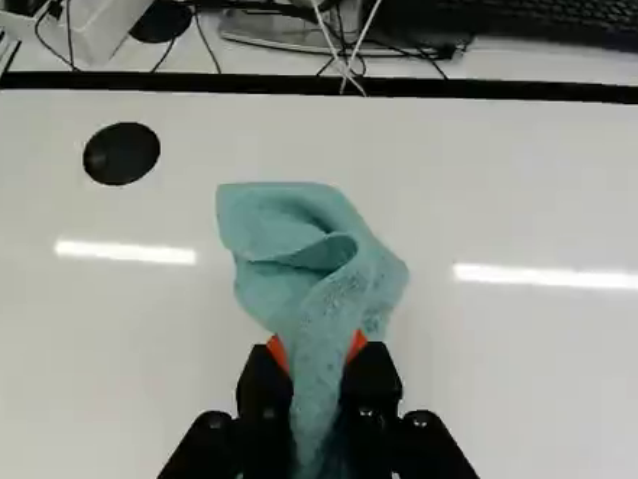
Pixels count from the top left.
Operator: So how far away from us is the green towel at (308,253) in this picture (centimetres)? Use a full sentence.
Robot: The green towel at (308,253) has a depth from the camera of 16.5 cm.
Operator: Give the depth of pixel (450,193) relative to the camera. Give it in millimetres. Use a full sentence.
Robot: From the viewpoint of this photo, pixel (450,193) is 396 mm away.
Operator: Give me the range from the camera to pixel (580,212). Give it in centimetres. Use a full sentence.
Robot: Pixel (580,212) appears at a camera distance of 38.7 cm.
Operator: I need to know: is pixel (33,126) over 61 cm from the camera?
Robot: no
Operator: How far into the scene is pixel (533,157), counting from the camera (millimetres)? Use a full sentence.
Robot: Measured from the camera, pixel (533,157) is 418 mm away.
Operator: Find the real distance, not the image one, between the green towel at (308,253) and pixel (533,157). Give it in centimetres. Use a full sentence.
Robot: The straight-line distance between the green towel at (308,253) and pixel (533,157) is 37.5 cm.
